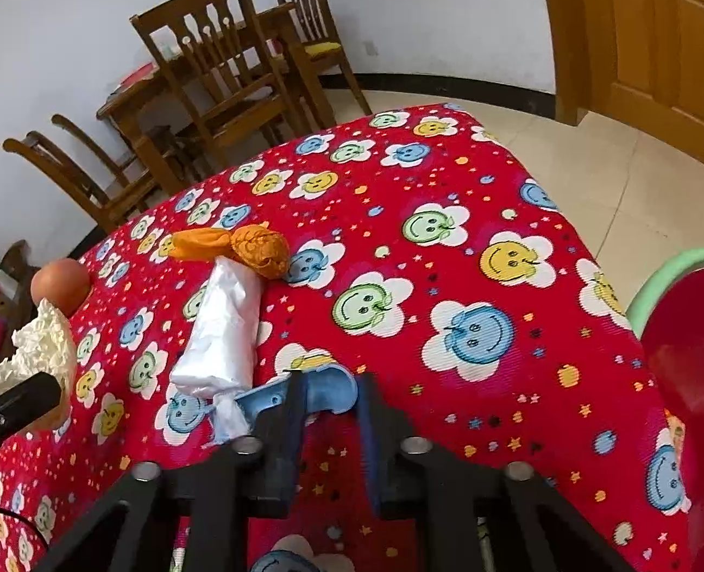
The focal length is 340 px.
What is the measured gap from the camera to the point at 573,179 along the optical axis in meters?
0.932

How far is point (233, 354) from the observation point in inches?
5.50

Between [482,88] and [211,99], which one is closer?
[211,99]

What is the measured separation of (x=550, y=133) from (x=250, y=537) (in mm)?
1533

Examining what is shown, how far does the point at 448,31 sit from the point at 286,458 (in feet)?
5.841

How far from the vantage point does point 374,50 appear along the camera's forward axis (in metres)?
1.638

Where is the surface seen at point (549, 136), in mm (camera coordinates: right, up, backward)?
(821, 617, -1114)

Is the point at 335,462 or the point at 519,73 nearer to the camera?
the point at 335,462

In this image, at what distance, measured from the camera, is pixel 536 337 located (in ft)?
0.391

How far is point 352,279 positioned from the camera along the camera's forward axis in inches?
6.77

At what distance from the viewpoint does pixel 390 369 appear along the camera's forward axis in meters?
0.132

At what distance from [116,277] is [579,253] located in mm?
371

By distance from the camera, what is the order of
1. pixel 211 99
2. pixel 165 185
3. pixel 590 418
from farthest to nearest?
pixel 165 185 → pixel 211 99 → pixel 590 418

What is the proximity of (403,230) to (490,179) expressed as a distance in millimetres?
68

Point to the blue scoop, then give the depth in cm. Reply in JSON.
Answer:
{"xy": [321, 392], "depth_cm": 12.6}

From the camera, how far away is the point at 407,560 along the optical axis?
83 millimetres

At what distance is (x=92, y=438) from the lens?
15.6cm

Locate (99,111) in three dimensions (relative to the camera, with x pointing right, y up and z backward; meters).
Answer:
(-0.788, 0.565, -0.728)
